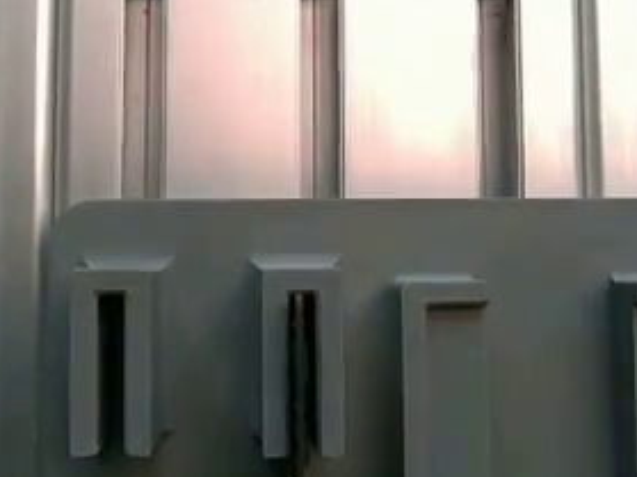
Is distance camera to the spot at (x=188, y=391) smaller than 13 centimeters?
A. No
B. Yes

A

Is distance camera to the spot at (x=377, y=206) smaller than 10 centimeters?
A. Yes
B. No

B

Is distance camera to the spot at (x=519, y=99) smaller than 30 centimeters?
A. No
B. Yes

B

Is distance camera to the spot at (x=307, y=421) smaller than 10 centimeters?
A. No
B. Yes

A

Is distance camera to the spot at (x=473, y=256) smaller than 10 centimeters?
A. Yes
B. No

B

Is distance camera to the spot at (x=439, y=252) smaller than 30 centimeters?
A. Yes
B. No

A

